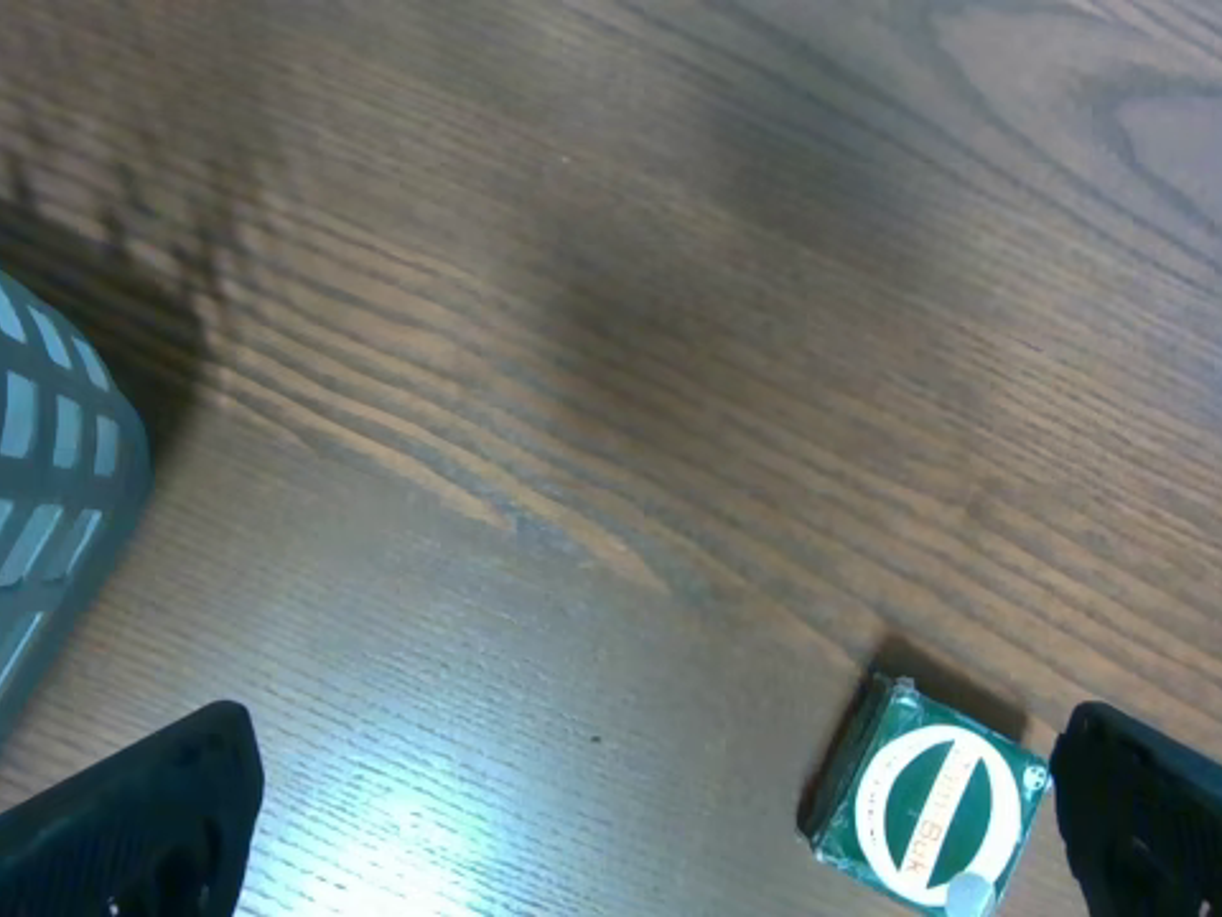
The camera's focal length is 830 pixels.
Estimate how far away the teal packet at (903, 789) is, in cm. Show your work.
Real size ≈ 6.6 cm
Opposite edges: (833, 754), (1021, 850)
Size in the image = √((1021 - 833)² + (850 - 754)²) = 211 px
Depth = focal length × real size / size in the image = 830 × 6.6 / 211 = 26.0 cm
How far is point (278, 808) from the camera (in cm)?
27.1
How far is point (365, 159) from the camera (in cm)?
30.6
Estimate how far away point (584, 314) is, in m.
0.305
